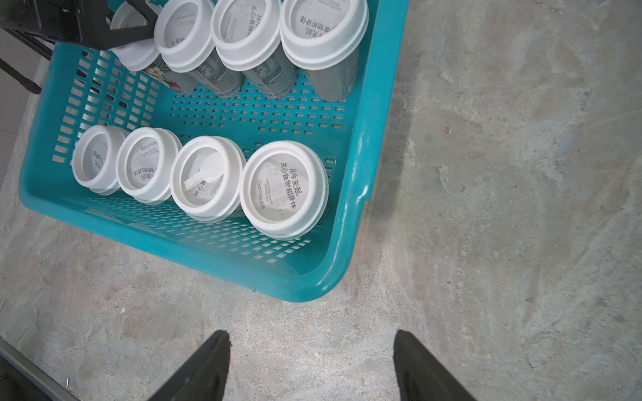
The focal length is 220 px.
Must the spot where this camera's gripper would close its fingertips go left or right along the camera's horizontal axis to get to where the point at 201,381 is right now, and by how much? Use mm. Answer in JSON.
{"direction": "left", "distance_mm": 34}

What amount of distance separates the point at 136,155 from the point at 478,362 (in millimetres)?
365

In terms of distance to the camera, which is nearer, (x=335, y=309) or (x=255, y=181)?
(x=255, y=181)

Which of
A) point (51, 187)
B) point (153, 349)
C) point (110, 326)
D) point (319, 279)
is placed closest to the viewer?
point (319, 279)

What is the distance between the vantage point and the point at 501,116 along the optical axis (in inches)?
7.92

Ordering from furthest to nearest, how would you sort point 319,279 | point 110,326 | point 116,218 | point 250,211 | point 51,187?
point 110,326
point 51,187
point 116,218
point 250,211
point 319,279

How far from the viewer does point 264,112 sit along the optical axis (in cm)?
27.9

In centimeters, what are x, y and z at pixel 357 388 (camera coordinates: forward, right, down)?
(20.9, 4.3, 15.4)

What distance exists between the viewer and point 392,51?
0.424 feet

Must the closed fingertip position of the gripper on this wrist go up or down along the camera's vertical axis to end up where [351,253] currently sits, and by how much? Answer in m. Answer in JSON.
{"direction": "up", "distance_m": 0.028}

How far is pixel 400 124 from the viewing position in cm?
22.8

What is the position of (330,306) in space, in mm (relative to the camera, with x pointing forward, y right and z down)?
(227, 19, 91)

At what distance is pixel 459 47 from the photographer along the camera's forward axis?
220 millimetres

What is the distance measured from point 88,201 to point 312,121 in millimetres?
259

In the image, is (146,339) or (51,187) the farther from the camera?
(146,339)

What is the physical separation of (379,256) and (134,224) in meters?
0.218

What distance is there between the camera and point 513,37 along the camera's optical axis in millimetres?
206

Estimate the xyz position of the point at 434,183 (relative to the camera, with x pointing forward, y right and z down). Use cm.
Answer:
(21.1, 11.5, -2.3)

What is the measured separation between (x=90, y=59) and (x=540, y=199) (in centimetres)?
48.3

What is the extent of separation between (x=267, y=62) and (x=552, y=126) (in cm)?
25.7

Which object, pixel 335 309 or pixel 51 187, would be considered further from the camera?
pixel 51 187

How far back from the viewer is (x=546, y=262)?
0.585 feet

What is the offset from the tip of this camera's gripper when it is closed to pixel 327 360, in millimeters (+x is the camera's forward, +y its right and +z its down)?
(126, 14, 86)

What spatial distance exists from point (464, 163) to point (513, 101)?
64 mm

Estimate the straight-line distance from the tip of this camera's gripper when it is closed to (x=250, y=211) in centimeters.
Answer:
10.6

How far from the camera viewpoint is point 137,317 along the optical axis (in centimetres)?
30.4

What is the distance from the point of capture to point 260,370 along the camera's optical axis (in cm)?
24.1
